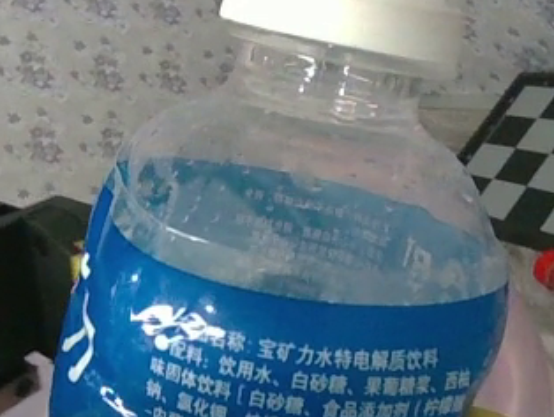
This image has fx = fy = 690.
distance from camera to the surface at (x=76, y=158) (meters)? ~0.817 metres
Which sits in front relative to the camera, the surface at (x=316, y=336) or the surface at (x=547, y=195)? the surface at (x=316, y=336)
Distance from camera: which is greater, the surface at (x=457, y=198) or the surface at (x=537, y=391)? the surface at (x=537, y=391)
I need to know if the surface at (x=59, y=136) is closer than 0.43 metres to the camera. no
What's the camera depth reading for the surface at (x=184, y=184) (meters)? ~0.078 metres
